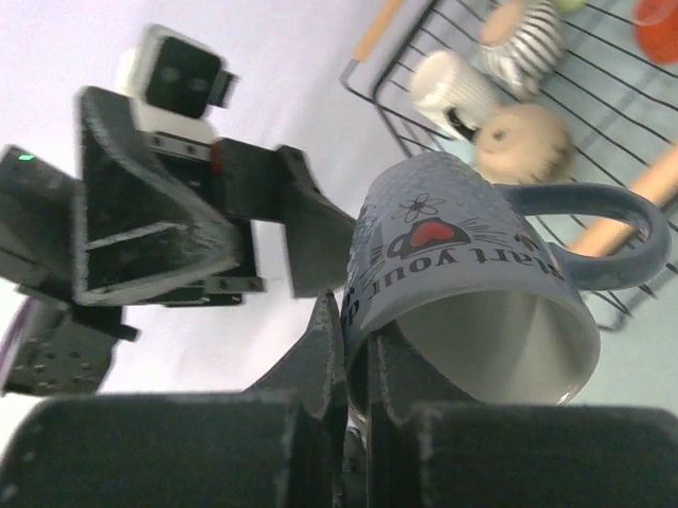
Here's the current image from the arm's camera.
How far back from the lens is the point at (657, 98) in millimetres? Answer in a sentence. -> It's 450 mm away.
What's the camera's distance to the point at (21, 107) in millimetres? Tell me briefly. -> Looks like 554 mm.
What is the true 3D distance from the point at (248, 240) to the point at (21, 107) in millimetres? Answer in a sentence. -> It's about 453 mm.
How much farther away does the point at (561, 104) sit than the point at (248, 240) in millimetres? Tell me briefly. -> by 264 mm
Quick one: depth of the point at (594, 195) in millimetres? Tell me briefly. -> Approximately 138 mm.
